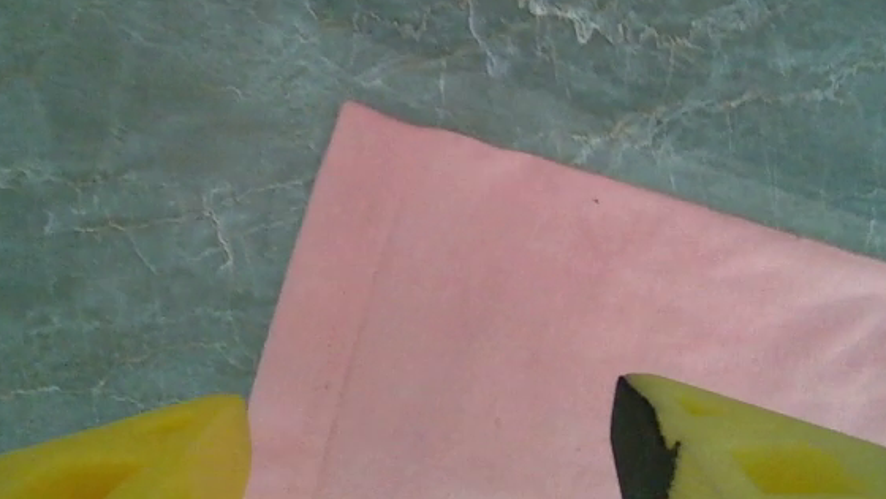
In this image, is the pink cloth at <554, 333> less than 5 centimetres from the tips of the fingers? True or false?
False

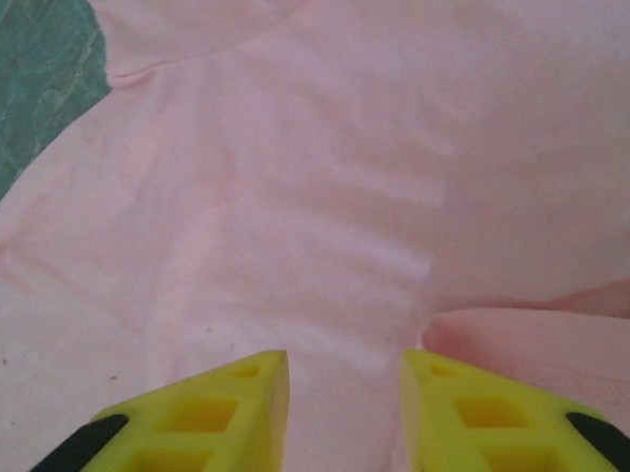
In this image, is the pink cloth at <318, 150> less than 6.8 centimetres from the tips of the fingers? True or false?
False

